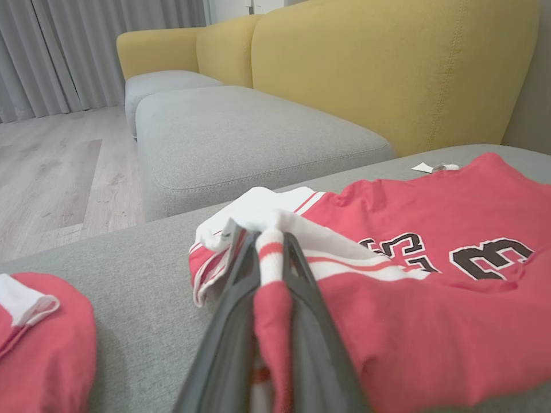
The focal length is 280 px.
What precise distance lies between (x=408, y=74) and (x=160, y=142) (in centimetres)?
58.9

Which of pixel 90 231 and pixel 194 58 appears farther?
pixel 194 58

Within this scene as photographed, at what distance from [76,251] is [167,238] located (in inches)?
3.89

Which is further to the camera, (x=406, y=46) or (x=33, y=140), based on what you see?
(x=33, y=140)

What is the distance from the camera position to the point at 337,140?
0.62 m

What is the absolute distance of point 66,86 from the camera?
2.77 meters

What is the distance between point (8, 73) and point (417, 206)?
12.110ft

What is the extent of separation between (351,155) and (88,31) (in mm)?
3280

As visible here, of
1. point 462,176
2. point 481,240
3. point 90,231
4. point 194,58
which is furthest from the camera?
point 194,58

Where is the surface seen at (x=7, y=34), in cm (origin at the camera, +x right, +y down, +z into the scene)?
(-242.2, -157.0, 241.2)

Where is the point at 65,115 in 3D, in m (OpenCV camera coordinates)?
(-2.106, -0.920, 2.749)

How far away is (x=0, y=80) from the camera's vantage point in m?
2.52

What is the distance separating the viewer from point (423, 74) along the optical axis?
612mm

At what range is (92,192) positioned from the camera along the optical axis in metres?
1.22

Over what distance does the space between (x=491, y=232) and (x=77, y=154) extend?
204.1cm

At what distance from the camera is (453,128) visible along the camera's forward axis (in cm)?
63.8

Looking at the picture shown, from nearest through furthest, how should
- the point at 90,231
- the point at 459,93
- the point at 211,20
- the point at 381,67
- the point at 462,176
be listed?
1. the point at 462,176
2. the point at 459,93
3. the point at 381,67
4. the point at 90,231
5. the point at 211,20

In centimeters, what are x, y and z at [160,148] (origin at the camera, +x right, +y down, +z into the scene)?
(-25.6, -12.9, 62.5)

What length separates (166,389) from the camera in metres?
0.15

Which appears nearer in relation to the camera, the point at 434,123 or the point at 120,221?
the point at 434,123

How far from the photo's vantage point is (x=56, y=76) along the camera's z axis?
2711mm

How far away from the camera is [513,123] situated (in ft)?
2.41

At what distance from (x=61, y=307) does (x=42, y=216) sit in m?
1.20
